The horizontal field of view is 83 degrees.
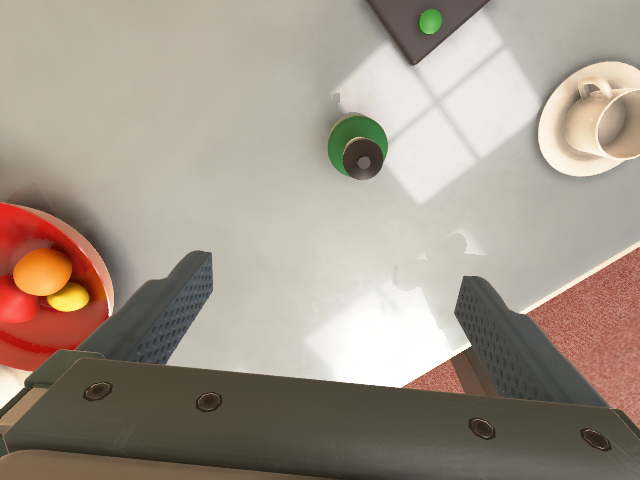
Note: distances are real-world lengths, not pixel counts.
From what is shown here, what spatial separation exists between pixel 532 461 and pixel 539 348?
6.0 cm

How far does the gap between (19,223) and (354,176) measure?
26.43 inches

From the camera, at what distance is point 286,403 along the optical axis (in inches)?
2.66

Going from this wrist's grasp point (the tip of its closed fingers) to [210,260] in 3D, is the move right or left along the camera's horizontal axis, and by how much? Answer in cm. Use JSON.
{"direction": "left", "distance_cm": 5.4}

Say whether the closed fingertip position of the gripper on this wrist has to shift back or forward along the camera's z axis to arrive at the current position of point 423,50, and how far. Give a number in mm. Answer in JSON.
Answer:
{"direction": "forward", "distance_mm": 385}

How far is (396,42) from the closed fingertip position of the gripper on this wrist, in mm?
516

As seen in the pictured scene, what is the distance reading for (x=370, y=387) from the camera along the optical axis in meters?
0.073

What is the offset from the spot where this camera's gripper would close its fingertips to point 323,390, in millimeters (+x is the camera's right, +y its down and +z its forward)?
(-6, 10, -91)

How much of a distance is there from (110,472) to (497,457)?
61mm

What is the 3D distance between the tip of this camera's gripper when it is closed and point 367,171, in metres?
0.282

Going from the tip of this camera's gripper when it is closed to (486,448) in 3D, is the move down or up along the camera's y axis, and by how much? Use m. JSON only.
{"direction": "down", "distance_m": 0.017}

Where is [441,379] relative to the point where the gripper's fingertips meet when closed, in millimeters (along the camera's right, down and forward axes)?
(600, 678, 1633)

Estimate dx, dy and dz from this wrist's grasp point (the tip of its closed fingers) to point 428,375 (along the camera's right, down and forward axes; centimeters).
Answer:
(53.4, 65.6, 162.7)

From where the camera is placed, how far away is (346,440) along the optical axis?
0.201ft

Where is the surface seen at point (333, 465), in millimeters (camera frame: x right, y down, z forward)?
(2, 36, 57)

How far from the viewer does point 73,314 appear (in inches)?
30.21

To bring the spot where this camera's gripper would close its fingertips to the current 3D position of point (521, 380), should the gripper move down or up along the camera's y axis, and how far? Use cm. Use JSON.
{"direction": "down", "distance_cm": 2.2}

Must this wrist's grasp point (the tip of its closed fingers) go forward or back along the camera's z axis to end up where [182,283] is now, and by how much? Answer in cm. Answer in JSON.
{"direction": "back", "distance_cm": 3.1}

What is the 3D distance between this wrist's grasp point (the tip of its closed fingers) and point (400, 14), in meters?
0.523

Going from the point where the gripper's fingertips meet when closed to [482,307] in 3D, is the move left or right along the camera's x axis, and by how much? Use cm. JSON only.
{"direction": "right", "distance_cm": 5.5}
